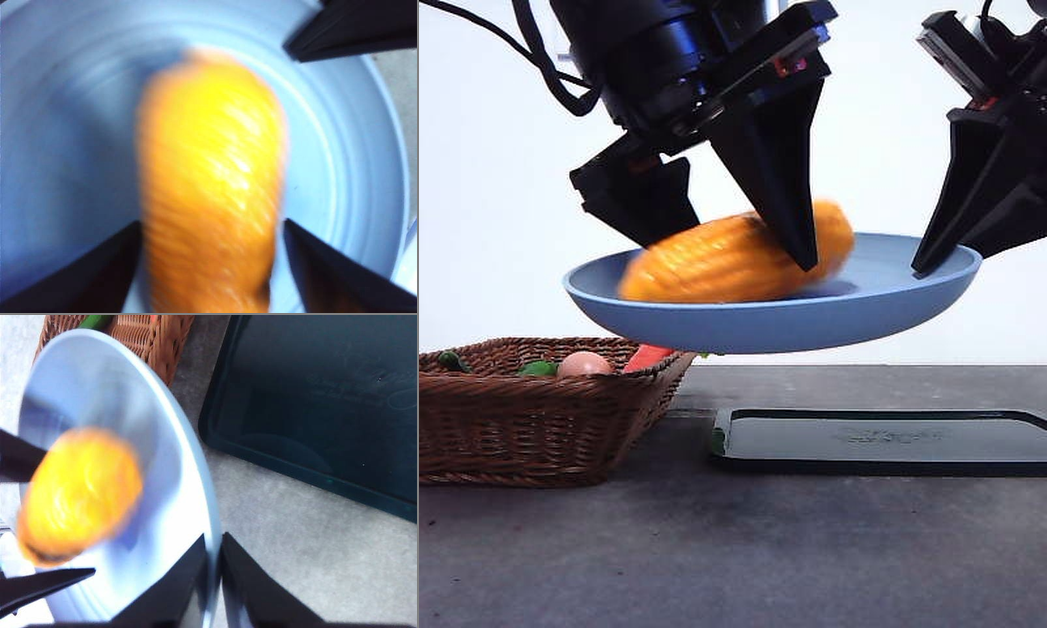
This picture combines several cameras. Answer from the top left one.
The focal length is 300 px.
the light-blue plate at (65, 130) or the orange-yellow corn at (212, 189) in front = the orange-yellow corn
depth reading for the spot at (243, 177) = 10.9 centimeters
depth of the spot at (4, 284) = 12.3 centimeters
